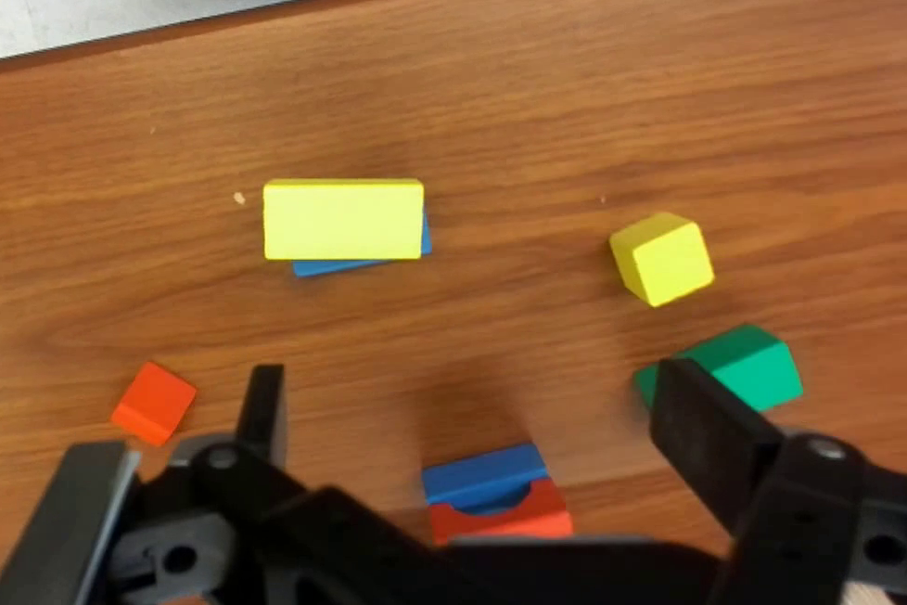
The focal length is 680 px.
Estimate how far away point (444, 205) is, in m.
0.31
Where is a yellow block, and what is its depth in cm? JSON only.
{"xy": [331, 218], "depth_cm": 26.5}
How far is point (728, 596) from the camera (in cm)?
7.4
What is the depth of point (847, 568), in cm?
8.3
